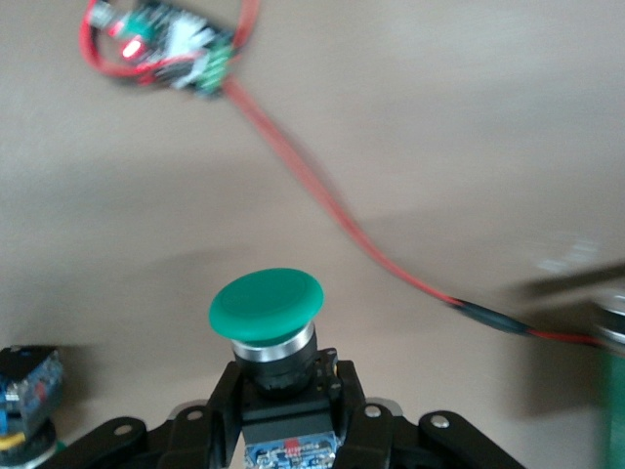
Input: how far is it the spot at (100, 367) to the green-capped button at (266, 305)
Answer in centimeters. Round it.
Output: ~17 centimetres
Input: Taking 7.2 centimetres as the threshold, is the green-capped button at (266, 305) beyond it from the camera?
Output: yes
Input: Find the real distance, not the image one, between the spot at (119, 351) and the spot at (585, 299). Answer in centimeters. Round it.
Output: About 31 centimetres apart.
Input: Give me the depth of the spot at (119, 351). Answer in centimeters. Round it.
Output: 24 centimetres, roughly.
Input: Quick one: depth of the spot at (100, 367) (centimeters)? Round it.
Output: That's 24 centimetres.
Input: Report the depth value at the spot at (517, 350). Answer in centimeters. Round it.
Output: 26 centimetres or so.
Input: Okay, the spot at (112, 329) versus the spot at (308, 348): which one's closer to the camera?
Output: The spot at (308, 348), it seems.
